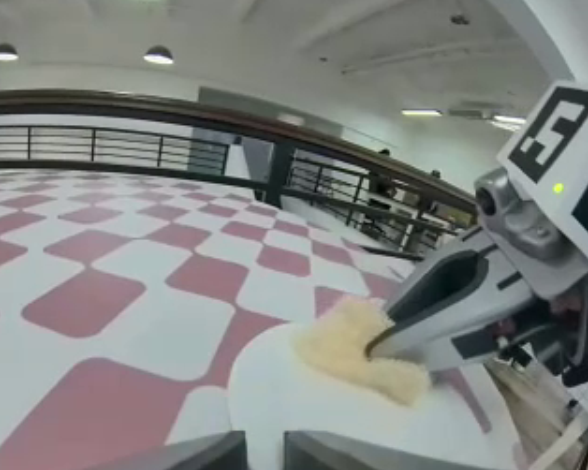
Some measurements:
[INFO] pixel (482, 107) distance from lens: 15.9ft
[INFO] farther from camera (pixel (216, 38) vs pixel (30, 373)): pixel (216, 38)
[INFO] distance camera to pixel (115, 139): 16.7ft
